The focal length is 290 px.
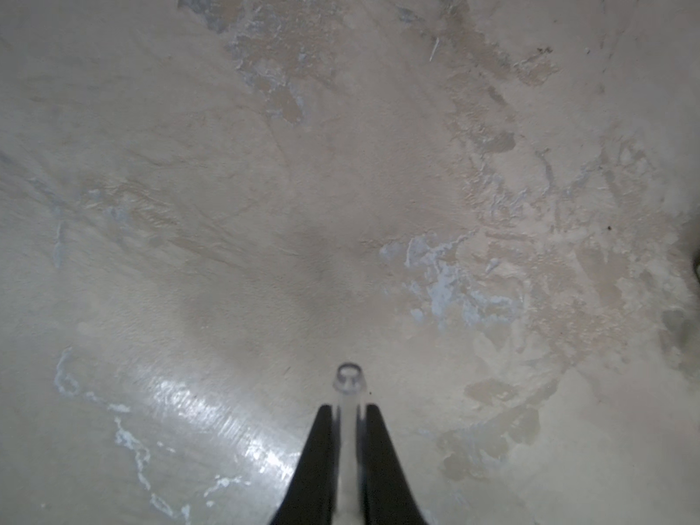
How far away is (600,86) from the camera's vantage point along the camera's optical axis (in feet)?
0.52

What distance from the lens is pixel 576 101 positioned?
15.5 centimetres

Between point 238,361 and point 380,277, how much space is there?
0.07 meters

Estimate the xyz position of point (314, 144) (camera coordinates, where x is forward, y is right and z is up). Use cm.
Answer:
(13.5, -1.6, 5.1)

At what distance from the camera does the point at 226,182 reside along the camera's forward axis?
0.424 feet

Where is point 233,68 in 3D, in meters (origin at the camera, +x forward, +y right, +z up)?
(0.129, -0.052, 0.081)

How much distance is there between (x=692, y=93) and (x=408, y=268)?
19.8 centimetres

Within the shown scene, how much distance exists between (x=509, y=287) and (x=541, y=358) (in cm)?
4.0

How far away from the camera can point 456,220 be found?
0.14 m

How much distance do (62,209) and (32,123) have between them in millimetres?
34

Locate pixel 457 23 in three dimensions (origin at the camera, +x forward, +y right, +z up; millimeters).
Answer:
(144, 54, 113)

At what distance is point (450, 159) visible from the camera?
0.14m

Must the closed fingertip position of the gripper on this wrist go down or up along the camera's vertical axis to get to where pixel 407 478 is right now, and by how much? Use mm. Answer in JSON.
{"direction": "down", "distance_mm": 49}

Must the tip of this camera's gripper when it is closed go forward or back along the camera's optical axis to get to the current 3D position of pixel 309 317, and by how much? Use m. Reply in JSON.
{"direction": "forward", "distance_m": 0.039}

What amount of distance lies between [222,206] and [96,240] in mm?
51

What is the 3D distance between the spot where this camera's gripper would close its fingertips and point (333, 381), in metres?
0.04

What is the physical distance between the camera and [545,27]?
0.497 feet

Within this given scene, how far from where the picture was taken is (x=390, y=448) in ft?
0.25

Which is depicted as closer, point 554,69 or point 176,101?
point 176,101

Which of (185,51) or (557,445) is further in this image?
(557,445)

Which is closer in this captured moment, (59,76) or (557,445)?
(59,76)

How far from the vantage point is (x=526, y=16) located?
15.0 cm

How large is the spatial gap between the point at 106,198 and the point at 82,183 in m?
0.01

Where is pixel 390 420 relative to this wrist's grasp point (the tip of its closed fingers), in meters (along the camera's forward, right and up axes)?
(0.045, 0.018, -0.022)

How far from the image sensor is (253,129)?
5.13 inches
